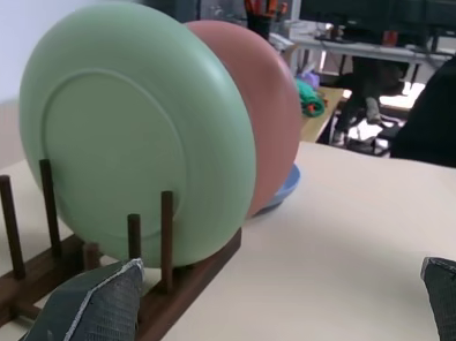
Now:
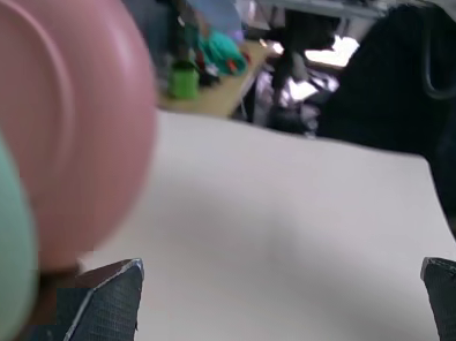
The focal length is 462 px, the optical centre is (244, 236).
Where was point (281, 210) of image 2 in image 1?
[369, 206]
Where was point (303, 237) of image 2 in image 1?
[388, 224]
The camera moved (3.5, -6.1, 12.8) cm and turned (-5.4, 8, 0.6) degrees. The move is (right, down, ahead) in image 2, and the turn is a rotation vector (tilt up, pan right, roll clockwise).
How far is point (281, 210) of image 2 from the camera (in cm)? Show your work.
Match in image 1: (369, 206)
Lens distortion: small
Corrected for the turn = (369, 206) rotated by (5.4, -8, -0.6) degrees = (302, 162)
Parallax in y = 162 - 210 = -48 px
Pixels from centre = 162 - 236 = -74 px
Depth = (focal length * move down - pixels from centre * move ahead) / parallax = (462 * (-6.1) - (-74) * 12.8) / (-48) = (-2818.2 - (-947.2)) / (-48) = -1871 / (-48) = 39.0 cm
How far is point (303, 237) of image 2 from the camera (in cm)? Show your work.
Match in image 1: (388, 224)
Lens distortion: small
Corrected for the turn = (388, 224) rotated by (5.4, -8, -0.6) degrees = (320, 180)
Parallax in y = 180 - 237 = -57 px
Pixels from centre = 180 - 236 = -56 px
Depth = (focal length * move down - pixels from centre * move ahead) / parallax = (462 * (-6.1) - (-56) * 12.8) / (-57) = (-2818.2 - (-716.8)) / (-57) = -2101.4 / (-57) = 36.9 cm
